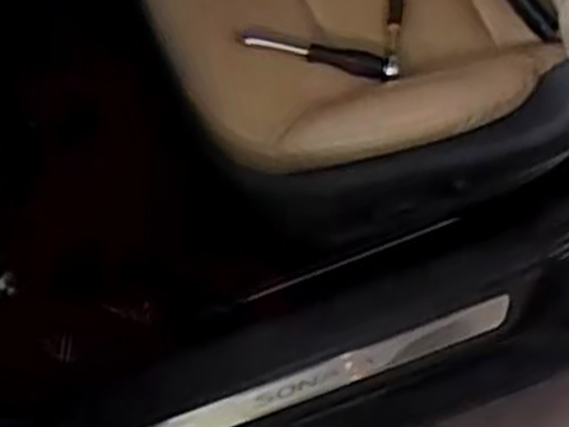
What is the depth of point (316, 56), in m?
1.077
